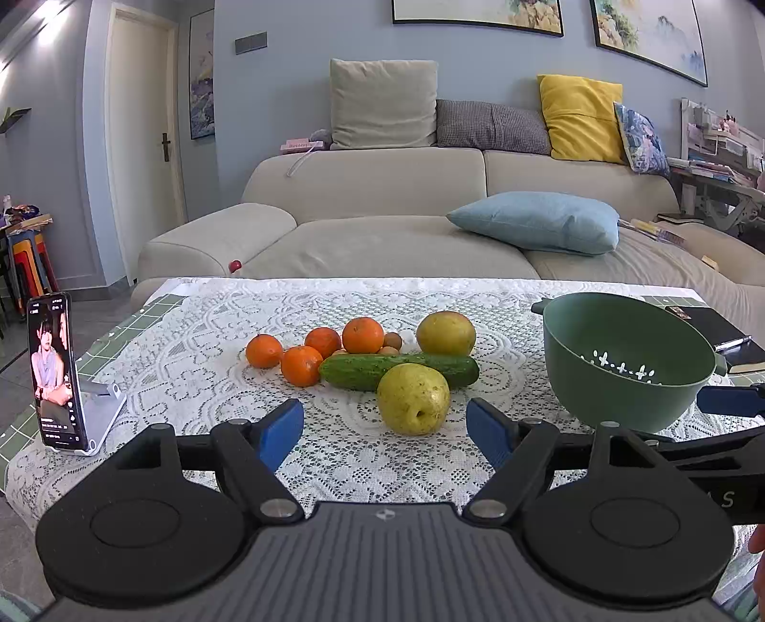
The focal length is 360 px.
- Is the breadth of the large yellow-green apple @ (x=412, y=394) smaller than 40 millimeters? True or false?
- False
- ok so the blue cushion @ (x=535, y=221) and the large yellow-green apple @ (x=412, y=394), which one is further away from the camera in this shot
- The blue cushion
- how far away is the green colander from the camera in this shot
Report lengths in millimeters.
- 368 millimeters
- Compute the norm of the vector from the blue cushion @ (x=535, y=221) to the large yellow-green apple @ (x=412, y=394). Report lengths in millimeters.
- 697 millimeters
